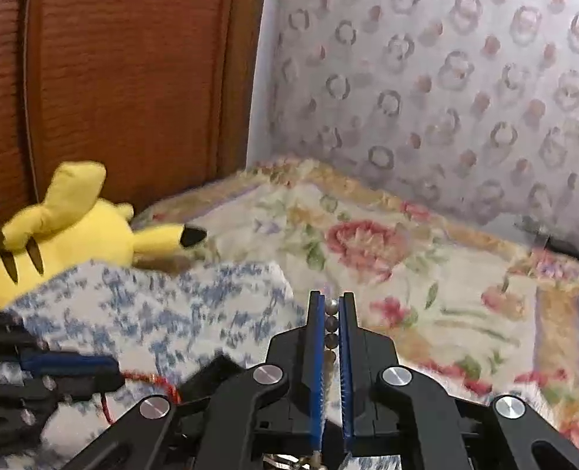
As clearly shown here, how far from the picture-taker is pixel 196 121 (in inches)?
47.27

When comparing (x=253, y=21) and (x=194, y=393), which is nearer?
(x=194, y=393)

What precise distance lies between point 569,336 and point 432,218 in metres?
0.65

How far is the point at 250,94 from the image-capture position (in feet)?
7.02

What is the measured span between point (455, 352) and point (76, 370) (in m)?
0.75

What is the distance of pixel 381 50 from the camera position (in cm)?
174.6

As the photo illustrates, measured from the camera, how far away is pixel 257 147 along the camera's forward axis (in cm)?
236.7

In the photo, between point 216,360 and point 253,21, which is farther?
point 253,21

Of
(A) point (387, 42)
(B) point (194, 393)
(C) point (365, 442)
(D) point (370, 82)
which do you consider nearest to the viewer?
(C) point (365, 442)

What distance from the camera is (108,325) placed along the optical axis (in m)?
0.35

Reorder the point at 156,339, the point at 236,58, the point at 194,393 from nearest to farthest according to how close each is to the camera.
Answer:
1. the point at 194,393
2. the point at 156,339
3. the point at 236,58

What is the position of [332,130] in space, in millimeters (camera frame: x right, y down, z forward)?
(253, -625, 2087)

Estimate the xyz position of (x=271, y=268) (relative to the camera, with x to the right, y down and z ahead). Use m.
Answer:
(-0.043, 0.079, 0.866)

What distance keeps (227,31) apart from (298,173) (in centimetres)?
59.5

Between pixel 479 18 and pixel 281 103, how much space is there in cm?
129.3

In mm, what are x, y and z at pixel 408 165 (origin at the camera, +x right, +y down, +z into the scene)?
(666, -388, 1940)

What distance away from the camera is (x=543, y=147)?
1493 mm

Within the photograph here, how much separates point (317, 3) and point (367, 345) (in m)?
2.19

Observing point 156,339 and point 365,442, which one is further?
point 156,339

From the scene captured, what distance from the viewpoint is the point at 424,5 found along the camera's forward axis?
1.52 m

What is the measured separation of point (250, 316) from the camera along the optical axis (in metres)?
0.68

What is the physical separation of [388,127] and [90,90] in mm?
1572

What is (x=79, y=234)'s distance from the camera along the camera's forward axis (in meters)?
0.62
